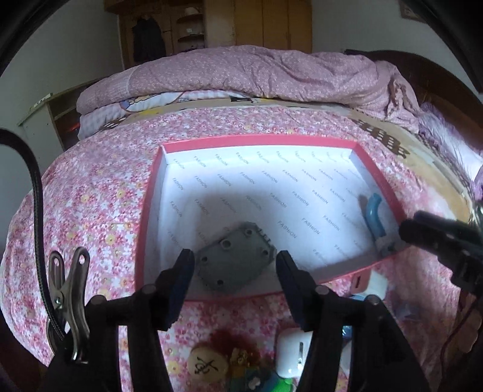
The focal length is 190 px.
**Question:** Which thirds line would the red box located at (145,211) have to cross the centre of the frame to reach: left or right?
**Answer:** right

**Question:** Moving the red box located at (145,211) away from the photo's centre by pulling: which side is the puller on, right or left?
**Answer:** left

